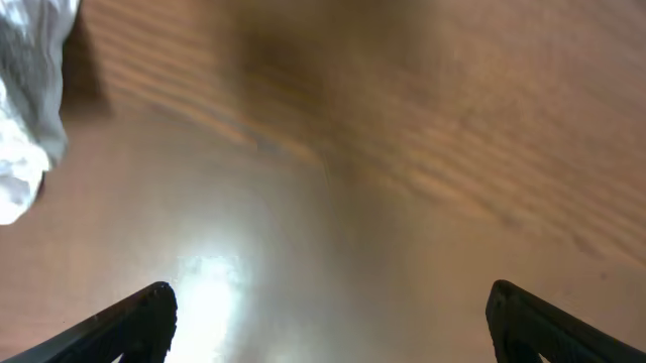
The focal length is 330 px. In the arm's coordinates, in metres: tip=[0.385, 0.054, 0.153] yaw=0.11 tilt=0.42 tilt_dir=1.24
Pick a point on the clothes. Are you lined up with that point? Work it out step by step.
Clothes: pixel (25, 100)
Going straight down, the gripper lands at: (283, 210)
Gap right in the picture ~ -0.152 m
Gap up in the picture ~ 0.074 m
Picture right, in the arm's axes = (cos(yaw), sin(yaw)) = (cos(0.11), sin(0.11)) = (0.994, 0.110)
Picture up, in the arm's axes = (-sin(yaw), cos(yaw)) = (-0.110, 0.994)
Move = gap right * picture right + gap up * picture up = -0.152 * (0.994, 0.110) + 0.074 * (-0.110, 0.994) = (-0.159, 0.057) m
Target = tip + move = (0.385, 0.054) + (-0.159, 0.057) = (0.226, 0.111) m
Distance to move = sqrt((-0.159)**2 + 0.057**2) = 0.169 m
Lined up (within 0.02 m)? 0.169 >= 0.02, so no
